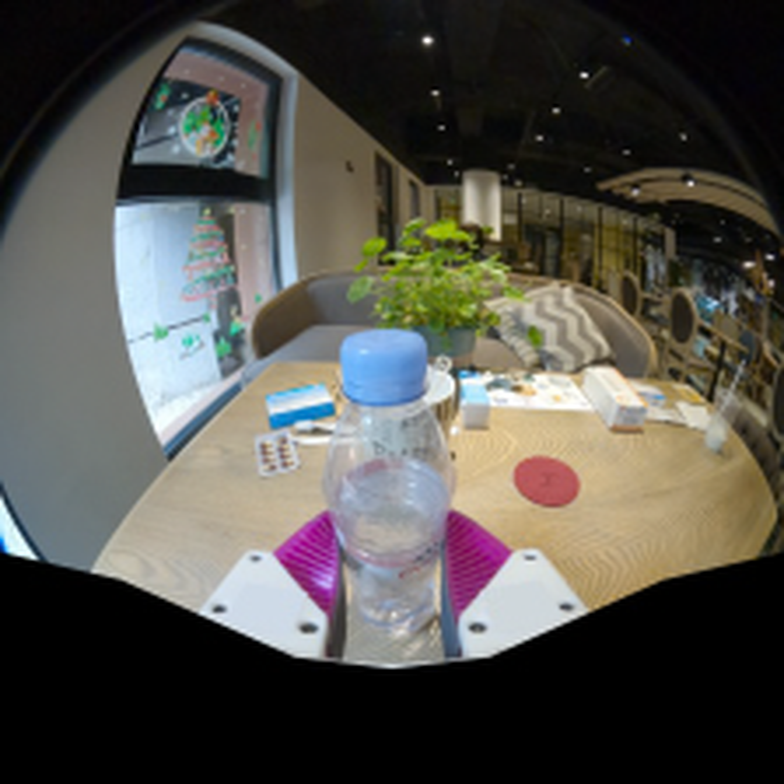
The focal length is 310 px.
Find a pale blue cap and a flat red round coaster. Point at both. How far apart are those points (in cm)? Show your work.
Pale blue cap: at (386, 365), depth ~ 8.8 cm
Flat red round coaster: at (547, 481), depth ~ 32.8 cm
Gap in the image plane ~ 22.3 cm
Depth gap = 32.8 - 8.8 = 24.0 cm
Distance = sqrt(gap in the image plane**2 + depth gap**2) = sqrt(22.3**2 + 24.0**2) = 32.8 cm
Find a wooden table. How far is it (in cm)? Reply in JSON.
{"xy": [211, 491], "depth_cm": 31.4}
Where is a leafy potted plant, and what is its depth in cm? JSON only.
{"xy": [439, 281], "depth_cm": 46.7}
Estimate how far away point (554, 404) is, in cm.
49.3
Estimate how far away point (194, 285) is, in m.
1.033
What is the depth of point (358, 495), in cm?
9.7
